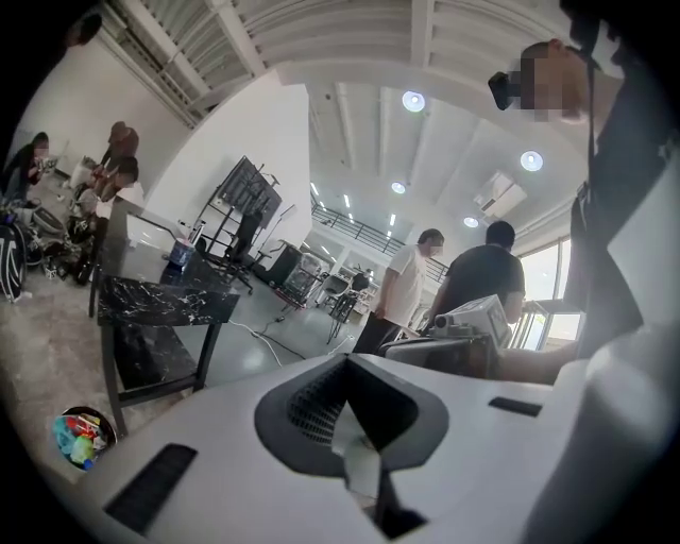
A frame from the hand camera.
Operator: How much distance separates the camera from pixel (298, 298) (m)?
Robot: Roughly 3.103 m.
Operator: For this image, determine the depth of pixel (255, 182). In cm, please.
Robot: Roughly 207.1 cm.
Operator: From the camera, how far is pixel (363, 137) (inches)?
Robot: Roughly 207.3 in.
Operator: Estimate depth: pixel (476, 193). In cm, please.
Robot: Roughly 450.7 cm.
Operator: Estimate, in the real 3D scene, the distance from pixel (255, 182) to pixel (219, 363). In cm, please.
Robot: Roughly 241.1 cm.
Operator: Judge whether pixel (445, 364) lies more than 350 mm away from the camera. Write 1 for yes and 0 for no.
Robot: 0
